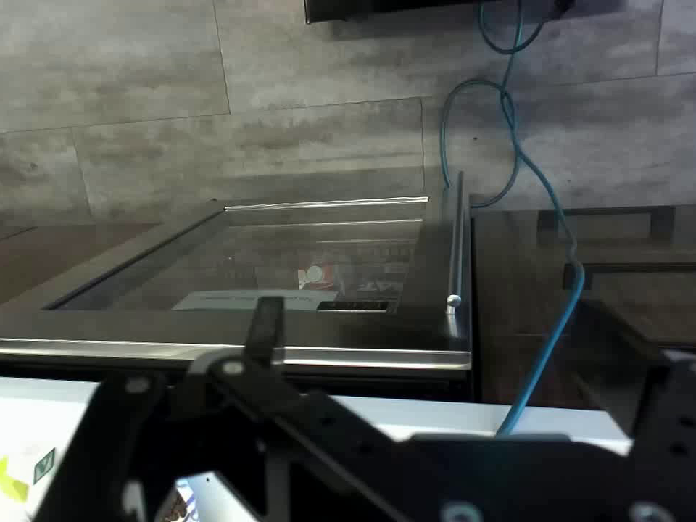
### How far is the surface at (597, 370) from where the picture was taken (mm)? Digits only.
146

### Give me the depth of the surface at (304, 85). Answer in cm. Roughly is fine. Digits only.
108

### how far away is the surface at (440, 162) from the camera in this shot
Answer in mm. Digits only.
1077

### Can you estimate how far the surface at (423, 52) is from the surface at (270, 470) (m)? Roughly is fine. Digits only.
1.03

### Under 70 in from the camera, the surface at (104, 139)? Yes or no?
yes

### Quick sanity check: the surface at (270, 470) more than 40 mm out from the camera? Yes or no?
yes

